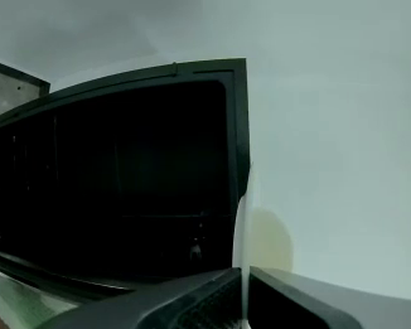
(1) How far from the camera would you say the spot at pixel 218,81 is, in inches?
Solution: That's 11.0 in.
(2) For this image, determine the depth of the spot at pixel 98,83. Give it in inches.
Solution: Depth: 12.3 in.
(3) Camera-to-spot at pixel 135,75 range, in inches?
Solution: Its depth is about 11.8 in.
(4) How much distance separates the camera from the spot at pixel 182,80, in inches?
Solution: 11.3 in, roughly.
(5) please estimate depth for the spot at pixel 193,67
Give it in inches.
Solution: Approximately 11.2 in.
